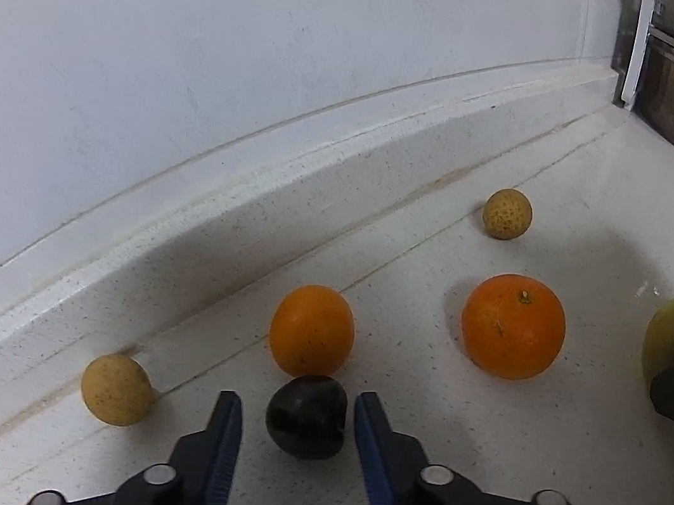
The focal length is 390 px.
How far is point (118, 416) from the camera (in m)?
0.127
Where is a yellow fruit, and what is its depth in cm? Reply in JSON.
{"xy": [116, 389], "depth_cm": 12.5}
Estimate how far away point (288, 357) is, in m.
0.131
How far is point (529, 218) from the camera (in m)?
0.171
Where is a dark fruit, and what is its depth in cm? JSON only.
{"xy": [307, 415], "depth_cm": 11.4}
